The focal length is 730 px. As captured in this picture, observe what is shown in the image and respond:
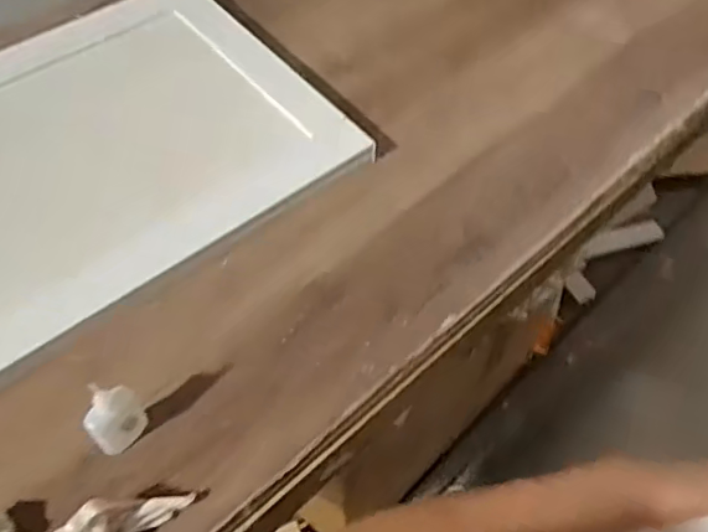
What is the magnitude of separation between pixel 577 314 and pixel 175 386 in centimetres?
131.1

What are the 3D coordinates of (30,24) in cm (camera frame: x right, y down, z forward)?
(-39.3, -29.9, 95.8)

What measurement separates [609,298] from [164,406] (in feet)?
4.562

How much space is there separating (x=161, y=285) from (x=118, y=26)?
0.364 meters

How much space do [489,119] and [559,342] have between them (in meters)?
1.031

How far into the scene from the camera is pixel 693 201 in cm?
208.1

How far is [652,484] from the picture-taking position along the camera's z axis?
1.452ft

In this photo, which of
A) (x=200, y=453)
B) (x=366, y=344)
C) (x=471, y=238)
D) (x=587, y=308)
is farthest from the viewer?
(x=587, y=308)

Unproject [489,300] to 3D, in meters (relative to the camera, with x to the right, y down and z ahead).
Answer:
(0.147, 0.037, 0.763)

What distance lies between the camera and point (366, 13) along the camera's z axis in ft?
3.361

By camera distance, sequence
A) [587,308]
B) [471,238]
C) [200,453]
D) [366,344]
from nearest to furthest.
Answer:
[200,453], [366,344], [471,238], [587,308]

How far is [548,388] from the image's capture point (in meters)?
1.781

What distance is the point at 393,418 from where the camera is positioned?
35.21 inches

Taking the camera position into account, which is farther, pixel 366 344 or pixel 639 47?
pixel 639 47

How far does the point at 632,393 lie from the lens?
1.817m

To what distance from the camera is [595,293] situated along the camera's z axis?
5.816ft

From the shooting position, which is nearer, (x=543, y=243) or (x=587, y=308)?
(x=543, y=243)

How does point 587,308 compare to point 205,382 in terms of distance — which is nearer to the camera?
point 205,382

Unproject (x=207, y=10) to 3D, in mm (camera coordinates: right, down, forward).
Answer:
(-182, -328, 969)

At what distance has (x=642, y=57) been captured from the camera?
2.964 feet

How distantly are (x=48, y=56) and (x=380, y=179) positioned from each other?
0.382 metres

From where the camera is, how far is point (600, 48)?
2.960 feet

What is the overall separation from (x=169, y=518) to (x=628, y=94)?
0.724 meters
